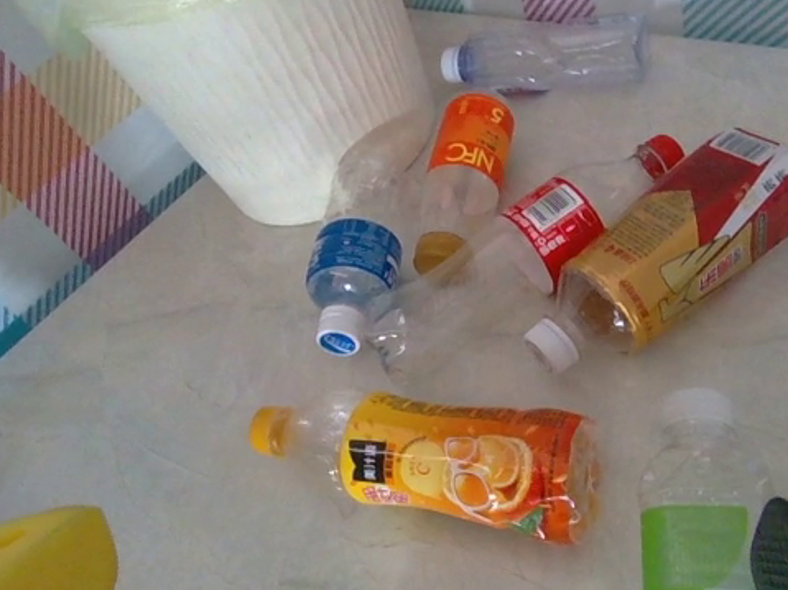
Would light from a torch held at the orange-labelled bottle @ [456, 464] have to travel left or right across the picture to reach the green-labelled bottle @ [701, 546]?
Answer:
Right
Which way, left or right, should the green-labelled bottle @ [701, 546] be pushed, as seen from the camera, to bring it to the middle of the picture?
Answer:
Left
